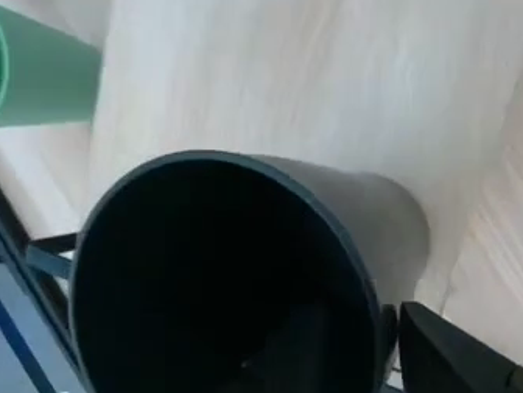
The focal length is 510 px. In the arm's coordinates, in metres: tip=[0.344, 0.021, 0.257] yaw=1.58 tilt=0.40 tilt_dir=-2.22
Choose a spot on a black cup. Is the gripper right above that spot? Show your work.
Black cup: pixel (229, 237)
Going straight down, the gripper lands at: (423, 261)
Offset right in the image ≈ -0.053 m
Offset up in the image ≈ 0.014 m
Image right, in the arm's axes = (cos(yaw), sin(yaw)) = (cos(1.58), sin(1.58)) = (-0.009, 1.000)
Image up, in the arm's axes = (-sin(yaw), cos(yaw)) = (-1.000, -0.009)
Move = offset right × image right + offset up × image up = -0.053 × (-0.009, 1.000) + 0.014 × (-1.000, -0.009) = (-0.014, -0.053) m
New position = tip + move = (0.344, 0.021) + (-0.014, -0.053) = (0.330, -0.032) m
Length of the move = √((-0.014)² + (-0.053)²) = 0.055 m
Lined up (within 0.02 m)? 0.055 ≥ 0.02, so no
